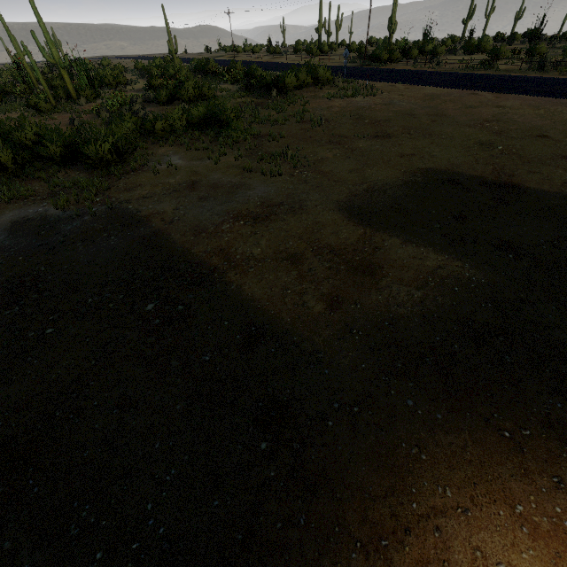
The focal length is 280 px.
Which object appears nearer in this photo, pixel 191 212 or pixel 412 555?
pixel 412 555

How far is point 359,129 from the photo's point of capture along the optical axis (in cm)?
1609

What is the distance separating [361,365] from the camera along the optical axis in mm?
4898

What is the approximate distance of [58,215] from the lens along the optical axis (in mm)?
10430

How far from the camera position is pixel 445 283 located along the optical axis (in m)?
6.28

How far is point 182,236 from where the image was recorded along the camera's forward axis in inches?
340

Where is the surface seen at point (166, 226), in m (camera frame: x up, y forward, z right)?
(1.86, 9.23, -3.82)

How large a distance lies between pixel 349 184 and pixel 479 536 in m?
9.99

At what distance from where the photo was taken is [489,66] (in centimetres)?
2841

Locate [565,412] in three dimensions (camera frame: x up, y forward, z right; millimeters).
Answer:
(-1868, 4109, 4090)

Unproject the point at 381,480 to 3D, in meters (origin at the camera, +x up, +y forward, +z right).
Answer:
(-2.50, 3.60, 1.24)

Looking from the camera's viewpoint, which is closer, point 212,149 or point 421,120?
point 212,149

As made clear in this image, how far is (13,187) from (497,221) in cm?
1782

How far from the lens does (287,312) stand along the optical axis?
602 cm

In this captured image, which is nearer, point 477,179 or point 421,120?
point 477,179

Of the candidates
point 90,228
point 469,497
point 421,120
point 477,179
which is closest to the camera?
point 469,497

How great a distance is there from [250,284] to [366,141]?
11.7 meters

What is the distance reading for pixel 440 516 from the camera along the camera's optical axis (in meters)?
3.28

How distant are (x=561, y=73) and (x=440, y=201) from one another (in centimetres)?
2830

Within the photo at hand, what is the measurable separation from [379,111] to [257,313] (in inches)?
744

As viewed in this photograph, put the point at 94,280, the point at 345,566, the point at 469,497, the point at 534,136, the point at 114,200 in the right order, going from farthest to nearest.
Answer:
the point at 534,136 → the point at 114,200 → the point at 94,280 → the point at 469,497 → the point at 345,566

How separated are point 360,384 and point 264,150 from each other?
13408mm

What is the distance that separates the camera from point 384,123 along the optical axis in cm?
1650
